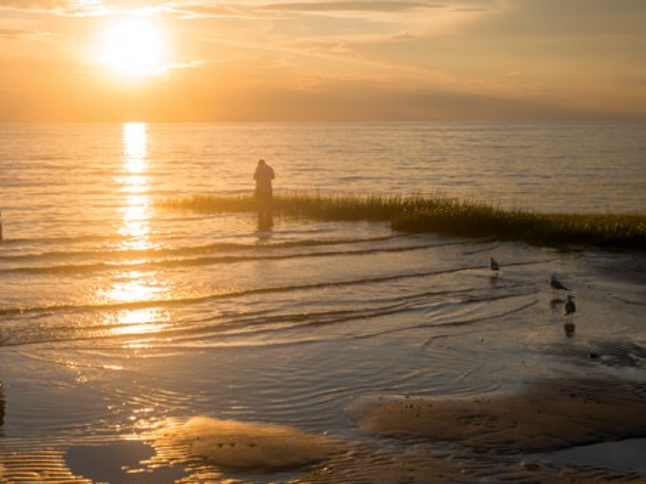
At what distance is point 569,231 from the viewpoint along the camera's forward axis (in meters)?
28.0

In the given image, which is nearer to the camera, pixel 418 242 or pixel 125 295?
pixel 125 295

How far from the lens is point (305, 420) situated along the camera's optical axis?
10626 millimetres

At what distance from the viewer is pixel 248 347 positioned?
1471cm

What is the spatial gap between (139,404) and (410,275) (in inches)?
490

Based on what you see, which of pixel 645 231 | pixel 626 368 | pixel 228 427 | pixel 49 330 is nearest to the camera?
pixel 228 427

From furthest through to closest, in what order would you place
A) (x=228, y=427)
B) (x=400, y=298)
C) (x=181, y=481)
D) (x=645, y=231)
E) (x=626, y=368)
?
(x=645, y=231)
(x=400, y=298)
(x=626, y=368)
(x=228, y=427)
(x=181, y=481)

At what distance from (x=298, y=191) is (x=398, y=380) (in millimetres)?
45423

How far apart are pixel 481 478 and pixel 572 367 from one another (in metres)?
5.18

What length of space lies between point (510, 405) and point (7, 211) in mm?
36891

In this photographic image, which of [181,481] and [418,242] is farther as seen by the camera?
[418,242]

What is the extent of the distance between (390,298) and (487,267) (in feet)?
16.9

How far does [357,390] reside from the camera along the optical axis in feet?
39.4

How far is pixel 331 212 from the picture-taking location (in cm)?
3600

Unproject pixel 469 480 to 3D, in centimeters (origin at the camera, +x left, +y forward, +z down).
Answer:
(-147, 859, 242)

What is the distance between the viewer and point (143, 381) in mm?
12342

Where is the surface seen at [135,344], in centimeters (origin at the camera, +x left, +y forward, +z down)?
(346, 1488, 189)

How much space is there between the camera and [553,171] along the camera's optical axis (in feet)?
256

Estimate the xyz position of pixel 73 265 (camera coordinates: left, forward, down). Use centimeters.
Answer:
(765, 2452, 74)

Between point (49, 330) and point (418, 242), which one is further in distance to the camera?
point (418, 242)

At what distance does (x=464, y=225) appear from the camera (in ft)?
99.6

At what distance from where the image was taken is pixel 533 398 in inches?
452

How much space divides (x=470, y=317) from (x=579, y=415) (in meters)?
6.47
